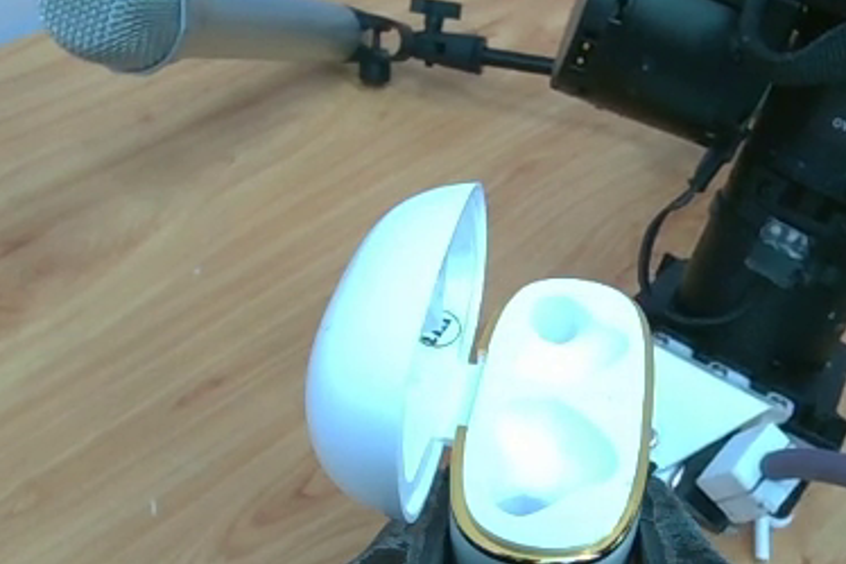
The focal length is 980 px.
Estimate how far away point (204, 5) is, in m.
0.385
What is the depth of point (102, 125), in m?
0.507
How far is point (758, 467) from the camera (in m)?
0.231
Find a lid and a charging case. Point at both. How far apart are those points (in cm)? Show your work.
Lid: pixel (387, 374), depth ≈ 10.2 cm
Charging case: pixel (534, 408), depth ≈ 11.8 cm
Offset in the image plane ≈ 1.5 cm
Depth offset = 11.8 − 10.2 = 1.6 cm
Total distance = √(offset in the image plane² + depth offset²) = √(1.5² + 1.6²) = 2.2 cm
